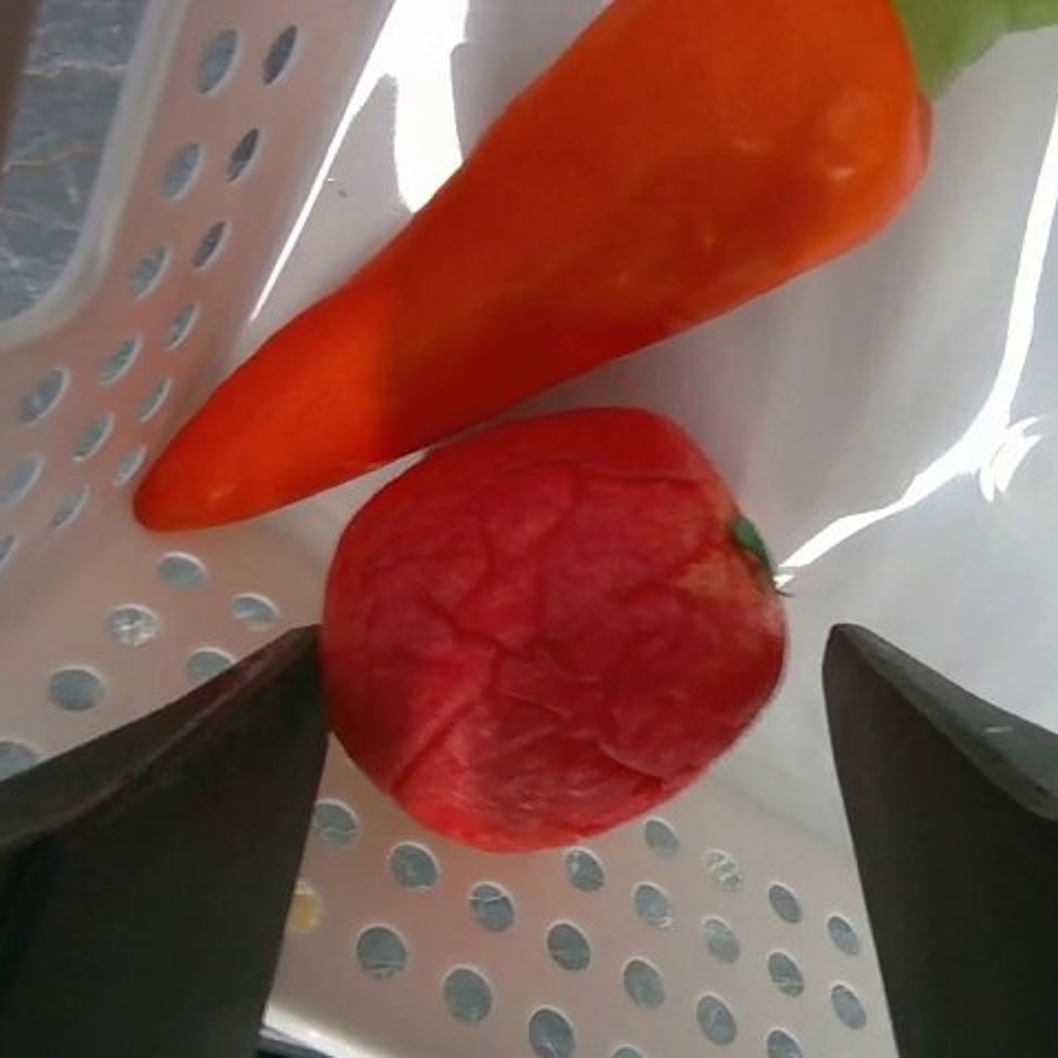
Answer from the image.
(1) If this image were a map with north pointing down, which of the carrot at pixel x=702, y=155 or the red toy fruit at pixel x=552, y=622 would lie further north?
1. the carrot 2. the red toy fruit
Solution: 2
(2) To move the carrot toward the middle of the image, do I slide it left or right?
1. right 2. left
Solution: 2
